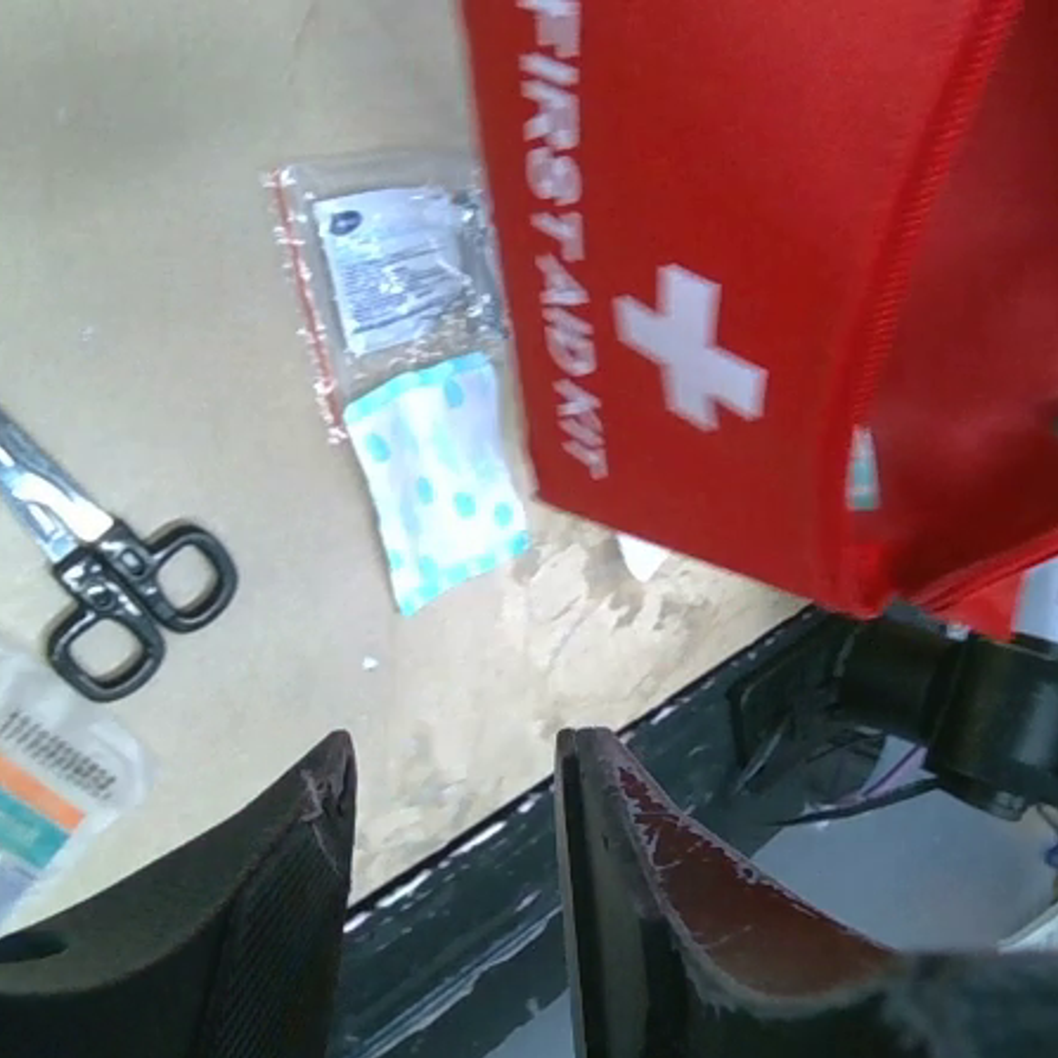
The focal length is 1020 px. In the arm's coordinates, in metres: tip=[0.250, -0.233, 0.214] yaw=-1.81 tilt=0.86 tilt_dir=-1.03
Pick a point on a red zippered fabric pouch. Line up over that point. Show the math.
Red zippered fabric pouch: pixel (857, 207)
Where the gripper would land: (60, 523)
Gap right in the image ≈ 0.057 m
Gap up in the image ≈ 0.077 m
Image right, in the arm's axes = (cos(yaw), sin(yaw)) = (cos(-1.81), sin(-1.81)) = (-0.237, -0.972)
Image up, in the arm's axes = (-sin(yaw), cos(yaw)) = (0.972, -0.237)
Move = gap right × image right + gap up × image up = 0.057 × (-0.237, -0.972) + 0.077 × (0.972, -0.237) = (0.061, -0.074) m
Target = tip + move = (0.250, -0.233) + (0.061, -0.074) = (0.311, -0.307) m
Distance to move = √(0.061² + (-0.074)²) = 0.096 m
Already lined up (within 0.02 m)? 0.096 ≥ 0.02, so no
